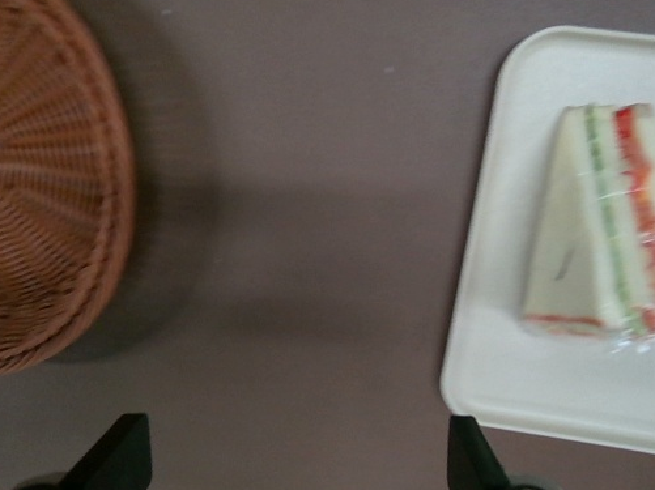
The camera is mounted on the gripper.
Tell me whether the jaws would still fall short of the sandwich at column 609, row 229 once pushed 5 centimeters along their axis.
Yep
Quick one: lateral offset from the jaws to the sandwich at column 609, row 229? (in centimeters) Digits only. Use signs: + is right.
15.0
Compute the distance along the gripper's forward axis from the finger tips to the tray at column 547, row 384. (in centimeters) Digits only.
18.4
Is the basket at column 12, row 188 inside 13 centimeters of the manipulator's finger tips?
Nope
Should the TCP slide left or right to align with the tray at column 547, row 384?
right
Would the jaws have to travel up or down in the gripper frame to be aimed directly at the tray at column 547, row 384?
down
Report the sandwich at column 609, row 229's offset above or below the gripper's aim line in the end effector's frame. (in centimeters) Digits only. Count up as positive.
5.1
